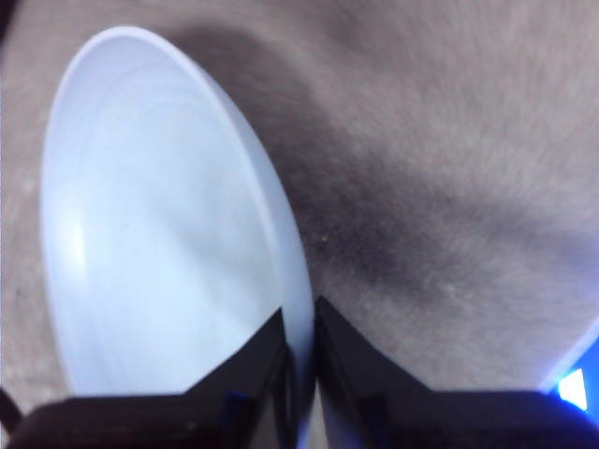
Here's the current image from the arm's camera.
What's the camera's distance to the point at (x=495, y=58) in millimeters? 157 mm.
Please verify whether the lens is less than 90 mm from the point at (x=355, y=316). Reply YES or NO. NO.
Give me the range from the camera to the point at (x=82, y=208). I need it in millimeters. 225 mm.
How far back from the lens is the point at (x=47, y=163) in millimeters? 225 mm.
In three-dimensional space, how far apart are the point at (x=525, y=352) and the point at (x=495, y=58) in millimeters? 108 mm.
For this image, determine the depth of the point at (x=113, y=253). I need it in millimeters. 219 mm.
